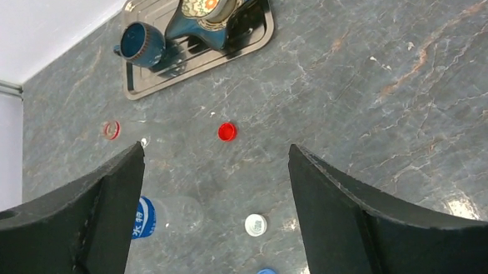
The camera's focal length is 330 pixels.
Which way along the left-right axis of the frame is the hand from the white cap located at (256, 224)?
Left.
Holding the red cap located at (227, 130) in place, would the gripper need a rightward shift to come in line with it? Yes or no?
Yes.
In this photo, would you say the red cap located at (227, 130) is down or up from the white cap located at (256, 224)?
Up.
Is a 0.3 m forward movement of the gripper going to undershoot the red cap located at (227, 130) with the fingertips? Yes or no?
No.
